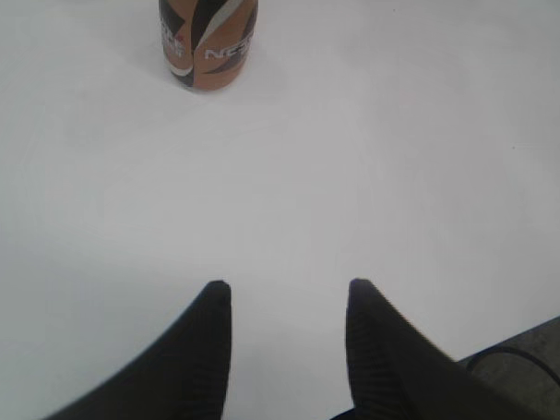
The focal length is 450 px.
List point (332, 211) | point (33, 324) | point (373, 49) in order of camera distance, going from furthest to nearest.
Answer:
point (373, 49), point (332, 211), point (33, 324)

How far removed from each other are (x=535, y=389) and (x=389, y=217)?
3.254ft

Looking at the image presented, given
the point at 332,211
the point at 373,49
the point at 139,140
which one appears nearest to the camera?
the point at 139,140

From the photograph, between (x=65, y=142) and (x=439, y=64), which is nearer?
(x=65, y=142)

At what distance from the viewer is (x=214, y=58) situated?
274mm

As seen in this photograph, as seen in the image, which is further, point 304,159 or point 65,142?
point 304,159

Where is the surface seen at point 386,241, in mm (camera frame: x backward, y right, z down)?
(-340, 79, 23)

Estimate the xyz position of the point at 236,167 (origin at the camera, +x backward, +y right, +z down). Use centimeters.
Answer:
(-32.4, -3.1, -3.0)

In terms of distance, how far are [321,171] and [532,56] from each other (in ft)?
0.730

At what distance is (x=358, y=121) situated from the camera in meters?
0.349

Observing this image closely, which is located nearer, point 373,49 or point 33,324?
point 33,324

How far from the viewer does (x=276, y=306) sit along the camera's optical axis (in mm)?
317

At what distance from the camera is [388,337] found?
3.50 inches

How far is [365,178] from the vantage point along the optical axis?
0.344m

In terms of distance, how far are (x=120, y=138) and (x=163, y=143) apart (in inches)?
1.12

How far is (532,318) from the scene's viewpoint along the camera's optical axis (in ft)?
1.175

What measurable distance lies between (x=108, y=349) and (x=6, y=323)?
61 millimetres

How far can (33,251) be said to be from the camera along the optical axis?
0.289m

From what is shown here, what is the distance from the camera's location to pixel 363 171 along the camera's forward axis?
1.130 feet

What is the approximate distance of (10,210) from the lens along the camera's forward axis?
0.289 m

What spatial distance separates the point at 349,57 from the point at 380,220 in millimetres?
130

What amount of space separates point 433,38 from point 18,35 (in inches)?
12.27

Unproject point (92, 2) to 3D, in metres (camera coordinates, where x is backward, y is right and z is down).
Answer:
(-0.318, -0.132, -0.147)
